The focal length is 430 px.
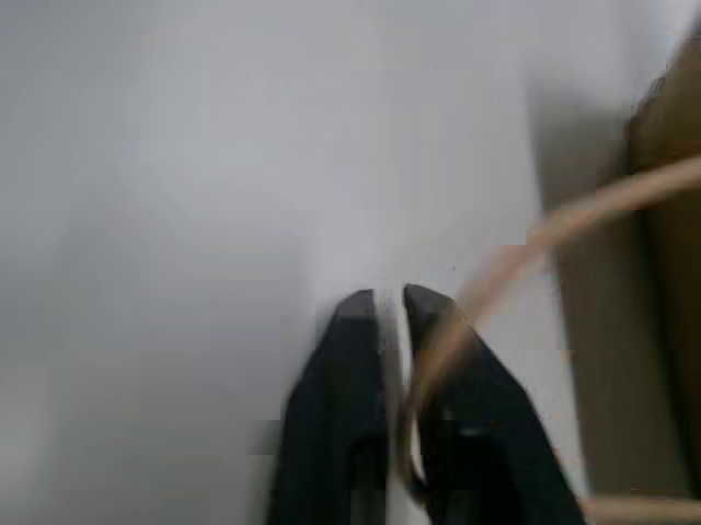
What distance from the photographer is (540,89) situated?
16.2 cm

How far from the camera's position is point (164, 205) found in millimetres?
94

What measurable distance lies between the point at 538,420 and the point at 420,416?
1.8 cm

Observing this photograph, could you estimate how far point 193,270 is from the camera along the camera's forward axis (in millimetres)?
92

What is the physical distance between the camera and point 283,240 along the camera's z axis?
10.1 cm

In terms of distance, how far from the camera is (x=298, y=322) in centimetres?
9.7

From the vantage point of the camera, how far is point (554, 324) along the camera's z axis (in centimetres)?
12.4

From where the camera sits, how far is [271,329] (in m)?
0.095

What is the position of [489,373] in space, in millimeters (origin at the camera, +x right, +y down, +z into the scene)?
(23, 17, 68)

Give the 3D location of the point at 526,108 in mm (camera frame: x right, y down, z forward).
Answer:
(66, -56, 155)

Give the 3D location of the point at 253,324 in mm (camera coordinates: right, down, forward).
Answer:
(-20, 13, 94)

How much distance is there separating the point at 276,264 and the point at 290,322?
0.014m

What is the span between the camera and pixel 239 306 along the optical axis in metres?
0.094

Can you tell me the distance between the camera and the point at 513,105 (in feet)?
0.498
